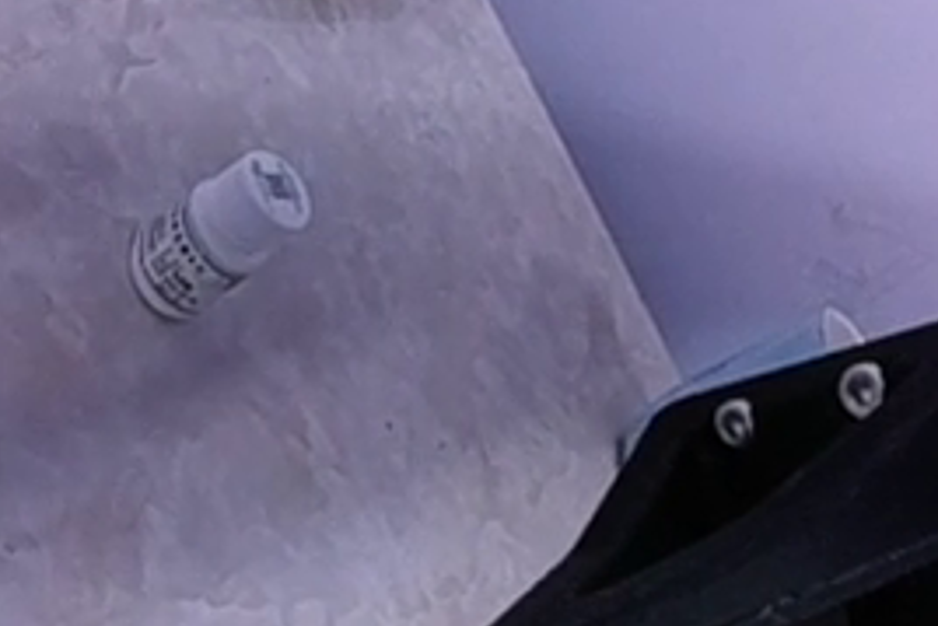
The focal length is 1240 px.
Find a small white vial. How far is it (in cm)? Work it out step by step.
Pixel: (239, 218)
Opposite edges: (190, 194), (247, 274)
Size in pixels = √((247 − 190)² + (274 − 194)²) = 98 px
True size ≈ 2.7 cm
Distance = focal length × true size / size in pixels = 1240 × 2.7 / 98 = 34.2 cm
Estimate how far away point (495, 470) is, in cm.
46.4
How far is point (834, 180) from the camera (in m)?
0.681
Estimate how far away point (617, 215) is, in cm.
73.6
